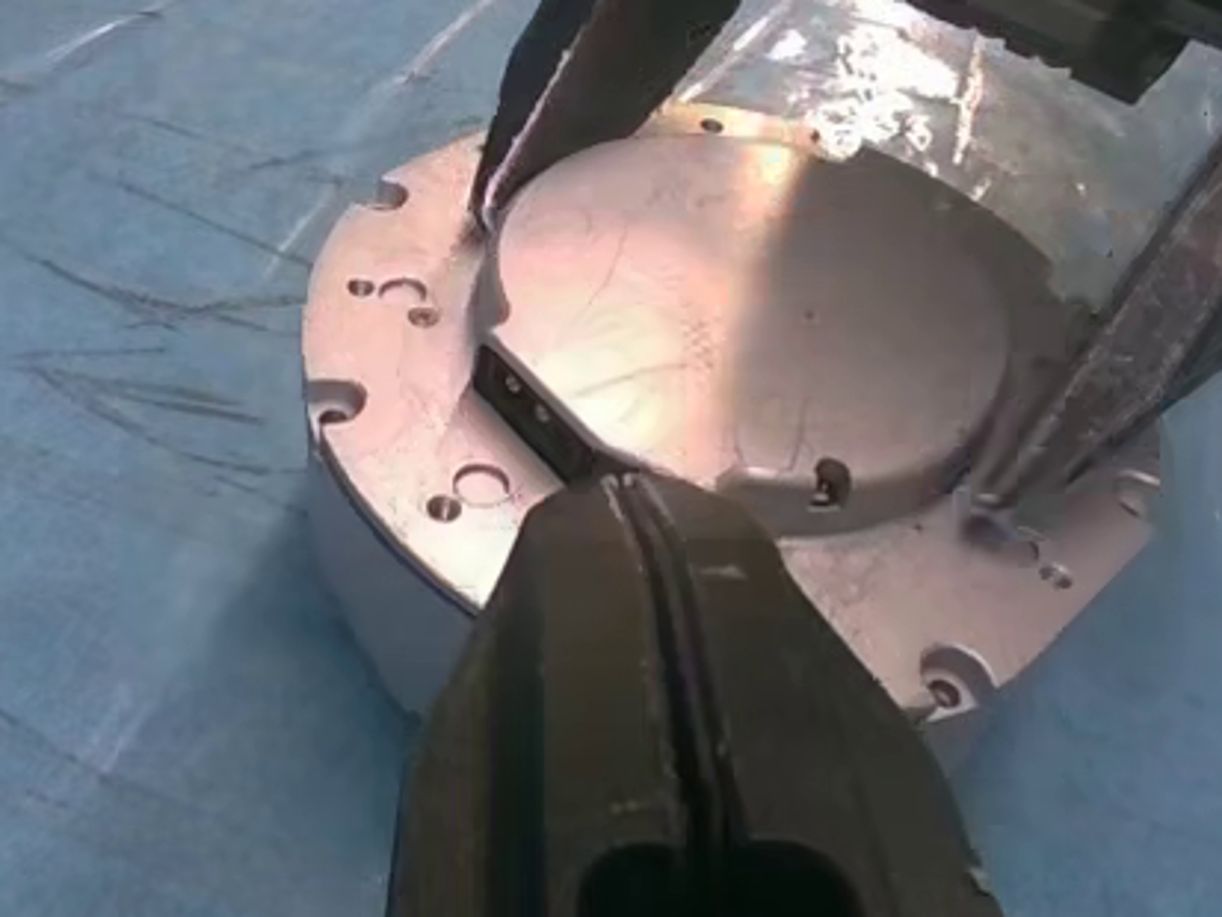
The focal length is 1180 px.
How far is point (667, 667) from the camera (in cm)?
7.0
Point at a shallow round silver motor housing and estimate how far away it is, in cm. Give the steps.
Location: (750, 315)
Endpoints: (306, 388), (1159, 454)
Size in the image = √((1159 − 306)² + (454 − 388)²) = 856 px
Physical size ≈ 9.3 cm
Depth = focal length × physical size ÷ size in the image = 1180 × 9.3 ÷ 856 = 12.8 cm
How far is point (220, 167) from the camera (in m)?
0.22
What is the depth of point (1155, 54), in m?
0.14
